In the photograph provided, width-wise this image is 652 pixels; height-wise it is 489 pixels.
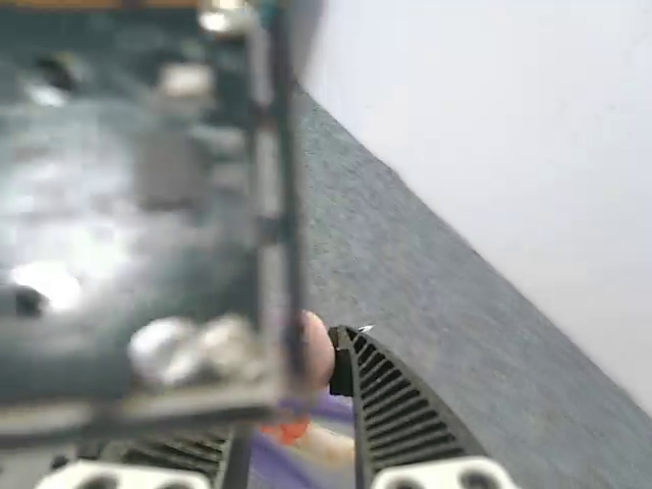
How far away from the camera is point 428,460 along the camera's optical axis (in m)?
0.076

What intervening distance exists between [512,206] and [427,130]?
11.7cm

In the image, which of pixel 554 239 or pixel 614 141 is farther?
pixel 554 239

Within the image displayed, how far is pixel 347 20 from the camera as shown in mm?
497

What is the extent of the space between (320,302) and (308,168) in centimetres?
16.1

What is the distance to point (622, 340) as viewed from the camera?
42.1 centimetres

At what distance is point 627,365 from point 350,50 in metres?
0.423

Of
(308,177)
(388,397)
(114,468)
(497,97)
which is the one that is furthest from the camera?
(308,177)

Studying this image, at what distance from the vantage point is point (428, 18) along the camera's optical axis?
43.2 cm

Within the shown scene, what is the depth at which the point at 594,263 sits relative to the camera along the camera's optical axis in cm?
41.2

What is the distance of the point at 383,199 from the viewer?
1.625 ft

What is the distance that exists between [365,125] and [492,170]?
16.5 cm

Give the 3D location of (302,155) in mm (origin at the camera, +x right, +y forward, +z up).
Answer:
(-37, 501, 98)

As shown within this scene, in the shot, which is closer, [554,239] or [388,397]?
[388,397]

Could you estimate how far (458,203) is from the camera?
490 mm

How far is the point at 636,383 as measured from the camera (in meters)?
0.428

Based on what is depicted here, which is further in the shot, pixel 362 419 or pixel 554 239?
pixel 554 239

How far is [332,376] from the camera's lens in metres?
0.112

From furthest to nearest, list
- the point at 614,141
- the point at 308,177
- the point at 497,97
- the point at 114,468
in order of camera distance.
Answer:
1. the point at 308,177
2. the point at 497,97
3. the point at 614,141
4. the point at 114,468

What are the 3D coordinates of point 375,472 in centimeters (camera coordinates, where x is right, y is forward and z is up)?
(0.7, 7.7, -3.8)

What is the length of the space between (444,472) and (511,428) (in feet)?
1.155

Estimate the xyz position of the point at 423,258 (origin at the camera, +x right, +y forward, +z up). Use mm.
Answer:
(88, 462, -13)

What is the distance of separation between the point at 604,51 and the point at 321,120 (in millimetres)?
296
